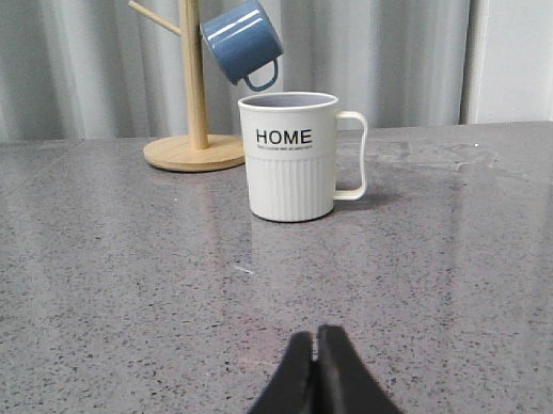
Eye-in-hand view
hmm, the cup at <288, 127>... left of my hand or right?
Left
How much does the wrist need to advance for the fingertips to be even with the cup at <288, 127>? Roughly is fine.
29 centimeters
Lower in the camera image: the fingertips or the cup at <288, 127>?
The fingertips
